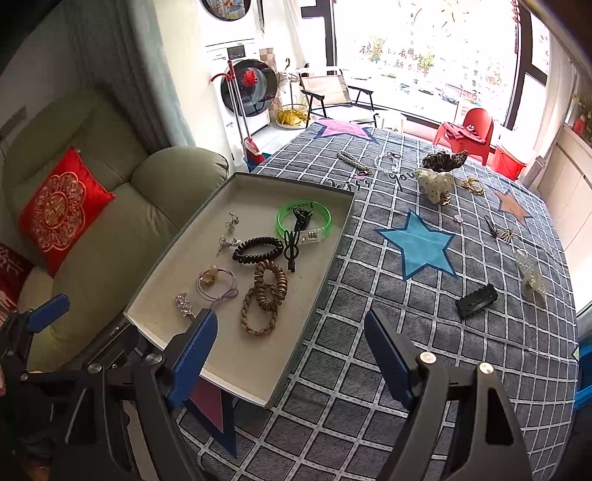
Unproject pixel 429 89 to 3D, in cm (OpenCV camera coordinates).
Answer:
(121.9, -142.6, 131.7)

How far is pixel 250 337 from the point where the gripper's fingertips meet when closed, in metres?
0.122

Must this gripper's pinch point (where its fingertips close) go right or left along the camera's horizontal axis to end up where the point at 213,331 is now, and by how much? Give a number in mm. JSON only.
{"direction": "left", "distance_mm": 39}

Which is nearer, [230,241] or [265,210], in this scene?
[230,241]

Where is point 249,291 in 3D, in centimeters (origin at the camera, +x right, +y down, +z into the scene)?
(-4.6, 4.3, 25.6)

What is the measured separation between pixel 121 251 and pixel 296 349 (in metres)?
0.526

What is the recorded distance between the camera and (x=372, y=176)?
0.390 metres

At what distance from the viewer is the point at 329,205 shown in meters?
0.328

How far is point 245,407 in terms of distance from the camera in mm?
185

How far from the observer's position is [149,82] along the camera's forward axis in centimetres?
55.6

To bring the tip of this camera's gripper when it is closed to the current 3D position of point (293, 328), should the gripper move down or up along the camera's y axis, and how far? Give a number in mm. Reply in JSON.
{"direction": "down", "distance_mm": 43}

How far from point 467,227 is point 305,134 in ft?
1.414

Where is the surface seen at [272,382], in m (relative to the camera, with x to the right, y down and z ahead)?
(-0.017, 0.127, 0.200)

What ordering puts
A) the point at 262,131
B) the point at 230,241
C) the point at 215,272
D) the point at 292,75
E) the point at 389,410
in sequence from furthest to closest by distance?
1. the point at 262,131
2. the point at 292,75
3. the point at 230,241
4. the point at 215,272
5. the point at 389,410

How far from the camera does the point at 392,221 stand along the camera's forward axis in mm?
317

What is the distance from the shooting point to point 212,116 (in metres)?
0.990

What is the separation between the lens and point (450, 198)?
342 mm

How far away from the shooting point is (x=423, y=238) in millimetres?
292

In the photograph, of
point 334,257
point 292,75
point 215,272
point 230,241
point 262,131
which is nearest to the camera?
point 334,257

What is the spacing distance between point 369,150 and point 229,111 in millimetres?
1409

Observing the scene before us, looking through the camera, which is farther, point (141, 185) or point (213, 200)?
point (141, 185)

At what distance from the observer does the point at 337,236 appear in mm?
302

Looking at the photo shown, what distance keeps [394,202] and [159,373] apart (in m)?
0.373

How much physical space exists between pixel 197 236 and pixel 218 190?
0.085 m

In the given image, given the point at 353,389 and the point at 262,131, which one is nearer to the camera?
the point at 353,389

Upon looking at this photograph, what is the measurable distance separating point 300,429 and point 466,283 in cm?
27.0

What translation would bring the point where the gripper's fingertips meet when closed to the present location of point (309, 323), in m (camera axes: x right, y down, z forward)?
(0.018, 0.030, 0.081)
